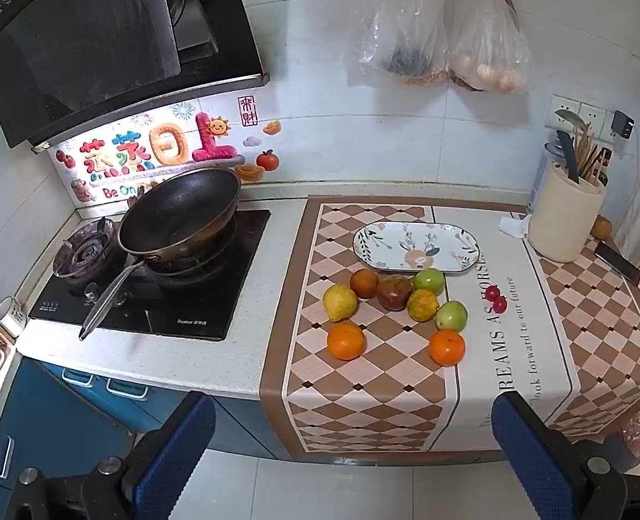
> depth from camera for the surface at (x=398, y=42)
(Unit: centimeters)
51.0 cm from the camera.
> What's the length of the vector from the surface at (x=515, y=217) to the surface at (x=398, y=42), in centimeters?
Straight line: 55.1 cm.
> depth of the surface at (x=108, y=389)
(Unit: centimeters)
I'd estimate 64.5 cm.
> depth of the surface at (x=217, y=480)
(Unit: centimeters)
The surface at (x=217, y=480) sits about 105.5 cm away.
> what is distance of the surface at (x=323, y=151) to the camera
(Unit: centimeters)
Maybe 83.2 cm.
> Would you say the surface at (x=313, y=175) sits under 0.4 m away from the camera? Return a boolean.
false
